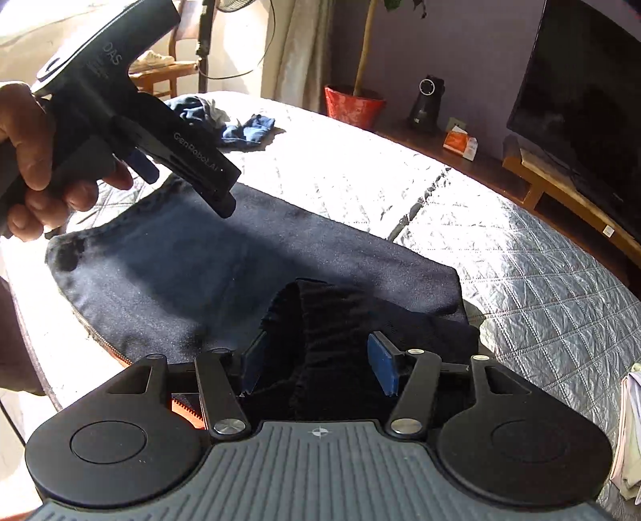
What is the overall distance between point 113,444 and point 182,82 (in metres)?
2.073

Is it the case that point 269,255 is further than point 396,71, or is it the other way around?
point 396,71

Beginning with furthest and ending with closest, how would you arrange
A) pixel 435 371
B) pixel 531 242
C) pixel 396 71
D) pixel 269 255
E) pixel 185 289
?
pixel 396 71
pixel 531 242
pixel 269 255
pixel 185 289
pixel 435 371

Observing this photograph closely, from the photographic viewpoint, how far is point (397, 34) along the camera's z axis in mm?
994

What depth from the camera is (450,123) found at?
1100 millimetres

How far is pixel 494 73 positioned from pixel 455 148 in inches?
17.08

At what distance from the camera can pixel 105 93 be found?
0.100 meters

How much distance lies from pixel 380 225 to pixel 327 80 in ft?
3.542

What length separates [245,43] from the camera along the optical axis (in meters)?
1.010

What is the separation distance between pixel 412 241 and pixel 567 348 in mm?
249

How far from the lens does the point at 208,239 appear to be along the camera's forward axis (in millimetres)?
297

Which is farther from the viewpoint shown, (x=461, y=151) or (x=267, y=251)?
(x=461, y=151)

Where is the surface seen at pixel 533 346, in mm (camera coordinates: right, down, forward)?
(238, 88, 263)

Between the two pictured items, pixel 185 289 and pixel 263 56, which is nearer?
pixel 185 289

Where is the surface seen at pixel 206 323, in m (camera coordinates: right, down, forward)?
(-0.092, 0.046, 0.229)

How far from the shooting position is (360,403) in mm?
145

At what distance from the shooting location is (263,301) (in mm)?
255

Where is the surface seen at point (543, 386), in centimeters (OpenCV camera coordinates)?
(23.1, 12.3, 22.7)

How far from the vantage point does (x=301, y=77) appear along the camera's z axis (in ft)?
3.512

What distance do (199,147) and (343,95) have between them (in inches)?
39.55

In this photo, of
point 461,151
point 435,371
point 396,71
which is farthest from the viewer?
point 396,71

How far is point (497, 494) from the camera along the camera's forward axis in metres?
0.032

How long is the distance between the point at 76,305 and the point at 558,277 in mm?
617
